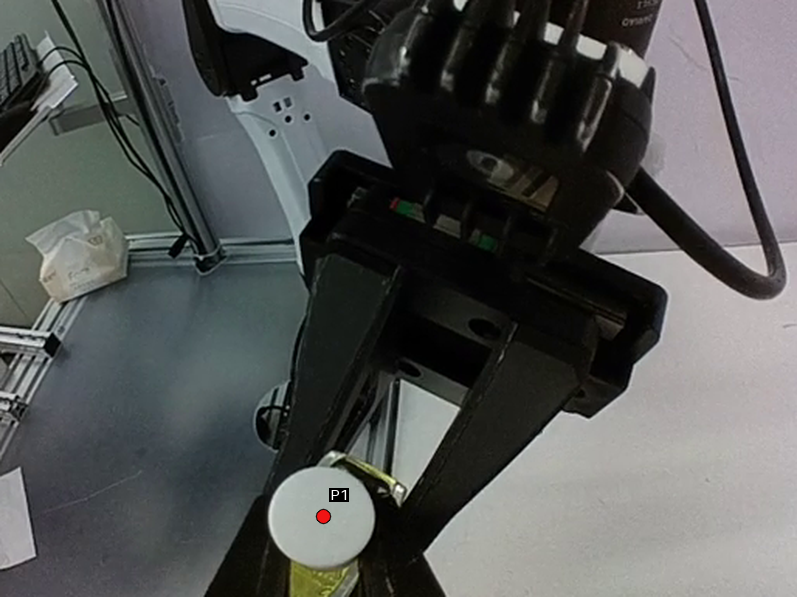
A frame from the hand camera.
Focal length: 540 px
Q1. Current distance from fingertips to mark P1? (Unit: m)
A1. 0.013m

